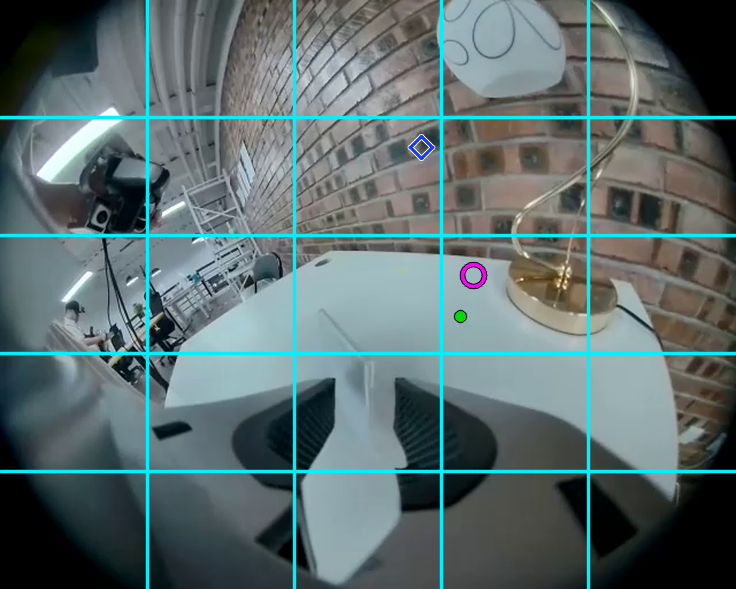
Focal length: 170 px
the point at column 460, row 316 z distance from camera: 20 cm
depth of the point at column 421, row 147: 28 cm
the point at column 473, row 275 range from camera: 26 cm
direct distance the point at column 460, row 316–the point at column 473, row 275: 10 cm
